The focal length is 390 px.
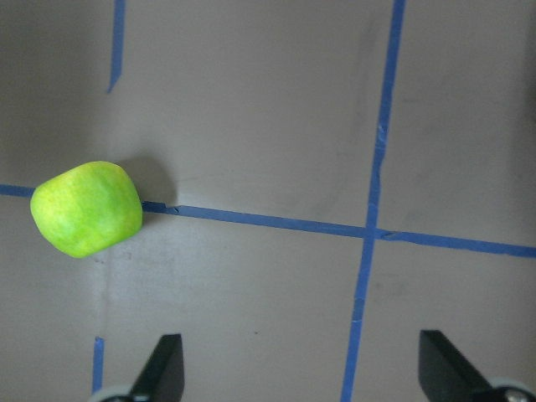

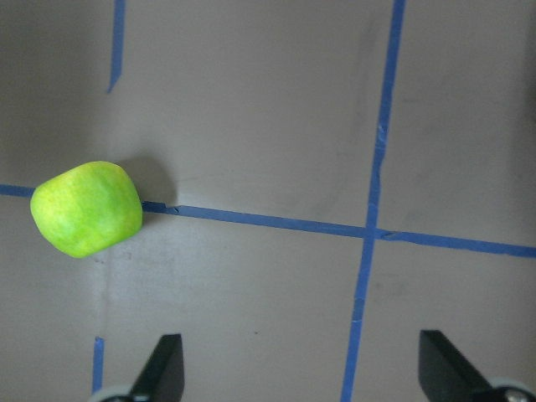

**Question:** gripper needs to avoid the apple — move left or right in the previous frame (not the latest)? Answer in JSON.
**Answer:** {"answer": "right"}

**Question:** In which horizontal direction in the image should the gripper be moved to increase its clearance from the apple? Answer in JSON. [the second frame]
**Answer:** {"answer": "right"}

